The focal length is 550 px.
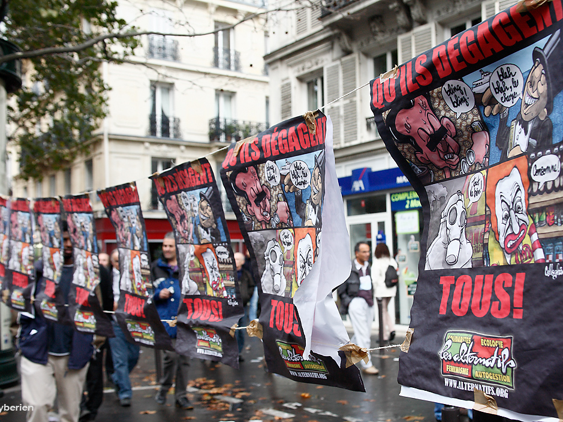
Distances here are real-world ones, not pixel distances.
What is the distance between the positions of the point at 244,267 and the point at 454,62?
8.40 metres

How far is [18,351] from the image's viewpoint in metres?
11.1

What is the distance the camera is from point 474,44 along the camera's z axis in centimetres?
250

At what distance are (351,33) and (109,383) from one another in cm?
953

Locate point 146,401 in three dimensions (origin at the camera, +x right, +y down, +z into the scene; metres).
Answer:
(-1.75, 2.48, 7.08)

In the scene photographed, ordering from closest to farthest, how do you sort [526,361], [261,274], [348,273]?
1. [526,361]
2. [348,273]
3. [261,274]

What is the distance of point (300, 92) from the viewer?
15036 millimetres

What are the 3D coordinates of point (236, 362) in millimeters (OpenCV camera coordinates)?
(-341, 1149, 4139)

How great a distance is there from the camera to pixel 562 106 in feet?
7.22

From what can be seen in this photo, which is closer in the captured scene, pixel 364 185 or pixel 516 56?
pixel 516 56

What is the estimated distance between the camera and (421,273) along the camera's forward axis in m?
2.87

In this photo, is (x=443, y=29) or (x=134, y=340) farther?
(x=443, y=29)

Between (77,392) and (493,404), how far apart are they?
4403mm

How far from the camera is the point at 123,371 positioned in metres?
7.04

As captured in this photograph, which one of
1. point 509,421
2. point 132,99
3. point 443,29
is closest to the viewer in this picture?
point 509,421

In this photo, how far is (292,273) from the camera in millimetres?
3666

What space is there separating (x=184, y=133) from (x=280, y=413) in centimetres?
2038

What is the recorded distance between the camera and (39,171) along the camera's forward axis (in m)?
20.7

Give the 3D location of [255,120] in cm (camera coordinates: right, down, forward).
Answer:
(-129, -443, 2660)

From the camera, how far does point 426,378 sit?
2711 millimetres

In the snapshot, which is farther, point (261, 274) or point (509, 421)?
point (261, 274)

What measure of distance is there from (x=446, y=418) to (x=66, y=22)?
32.9ft

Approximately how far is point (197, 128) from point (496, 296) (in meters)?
23.9
